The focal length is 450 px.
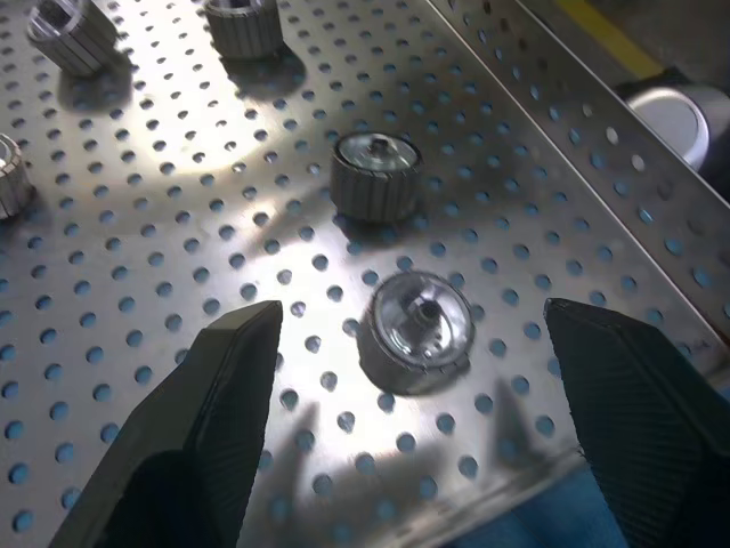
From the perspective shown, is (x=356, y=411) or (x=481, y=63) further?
(x=481, y=63)

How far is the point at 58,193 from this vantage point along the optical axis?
0.630 ft

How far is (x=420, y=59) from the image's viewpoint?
0.23 m

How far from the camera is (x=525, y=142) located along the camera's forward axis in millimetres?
199

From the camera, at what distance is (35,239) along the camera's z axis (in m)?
0.18

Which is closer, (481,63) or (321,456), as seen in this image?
(321,456)

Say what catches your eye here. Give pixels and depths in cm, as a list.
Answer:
- roller [415, 330]: 14.0 cm

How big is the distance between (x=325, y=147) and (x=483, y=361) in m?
0.11

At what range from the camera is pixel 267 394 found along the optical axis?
91mm

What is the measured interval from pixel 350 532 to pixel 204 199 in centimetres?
13.8

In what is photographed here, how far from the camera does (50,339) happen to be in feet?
0.53

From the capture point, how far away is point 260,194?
0.19 m

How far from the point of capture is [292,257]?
0.18m

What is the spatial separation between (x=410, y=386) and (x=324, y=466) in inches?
1.47

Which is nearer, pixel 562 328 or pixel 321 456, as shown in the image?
pixel 562 328

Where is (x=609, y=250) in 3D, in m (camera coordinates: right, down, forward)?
(0.095, -0.011, 0.173)

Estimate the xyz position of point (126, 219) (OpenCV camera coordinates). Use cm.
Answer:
(-9.9, -2.4, 18.5)

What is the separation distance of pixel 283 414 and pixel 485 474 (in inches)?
2.63
